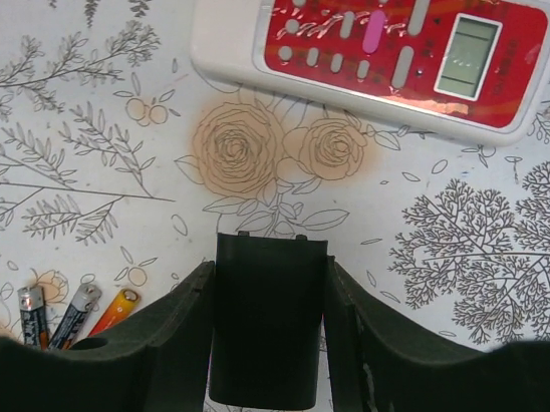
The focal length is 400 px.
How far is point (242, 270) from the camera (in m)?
0.14
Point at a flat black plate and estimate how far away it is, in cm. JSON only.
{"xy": [268, 331], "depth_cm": 13.9}
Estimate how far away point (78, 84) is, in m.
0.17
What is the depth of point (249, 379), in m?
0.14
